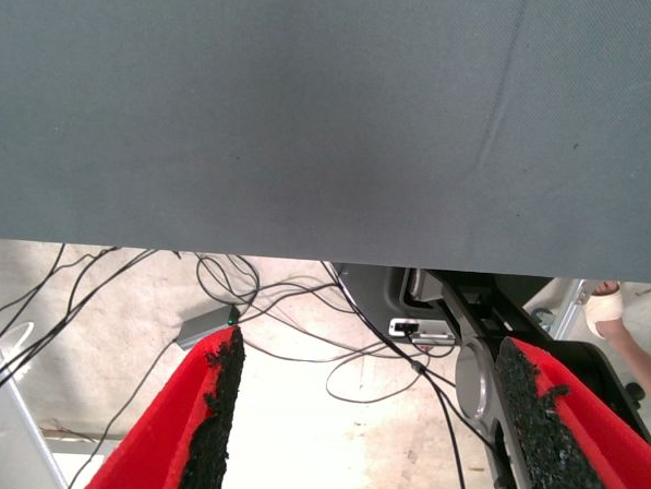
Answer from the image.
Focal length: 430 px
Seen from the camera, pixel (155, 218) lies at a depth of 24.3 centimetres.
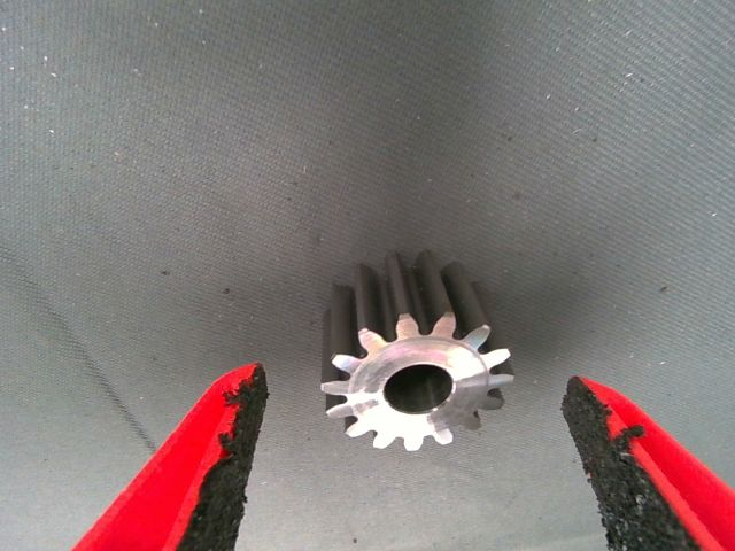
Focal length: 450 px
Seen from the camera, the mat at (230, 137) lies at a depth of 8.7 centimetres.
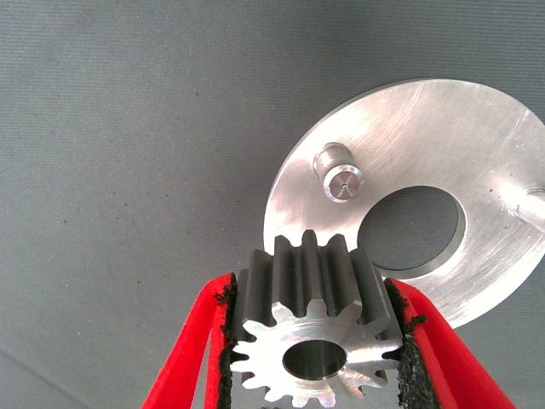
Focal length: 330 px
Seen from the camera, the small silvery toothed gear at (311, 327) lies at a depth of 7.4 centimetres.
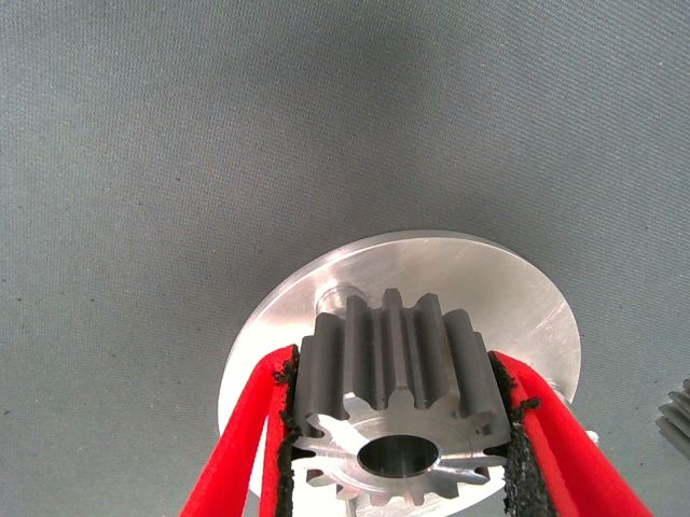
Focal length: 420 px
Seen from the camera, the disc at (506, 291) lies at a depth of 14.1 centimetres.
